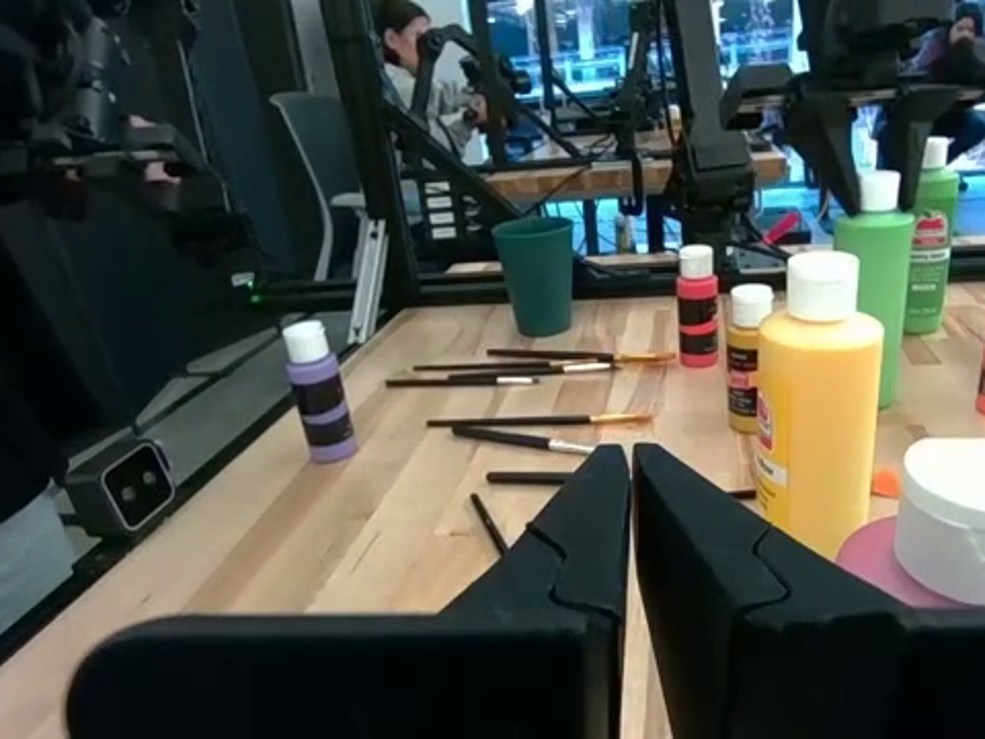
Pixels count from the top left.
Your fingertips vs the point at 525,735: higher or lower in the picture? In the picture, the fingertips appear higher than the point at 525,735.
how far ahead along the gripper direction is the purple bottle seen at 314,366 That'd be 33.2 centimeters.
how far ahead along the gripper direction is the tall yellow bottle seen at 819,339 That'd be 15.1 centimeters.
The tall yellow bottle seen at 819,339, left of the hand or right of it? Right for the tall yellow bottle seen at 819,339.
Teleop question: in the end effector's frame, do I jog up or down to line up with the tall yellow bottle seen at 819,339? Move the gripper down.
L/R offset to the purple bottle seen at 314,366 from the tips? Looks like 19.2 centimeters to the left.
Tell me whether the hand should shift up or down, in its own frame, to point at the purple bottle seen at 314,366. The gripper should go down.
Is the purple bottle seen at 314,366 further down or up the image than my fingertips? The purple bottle seen at 314,366 is further up in the image.
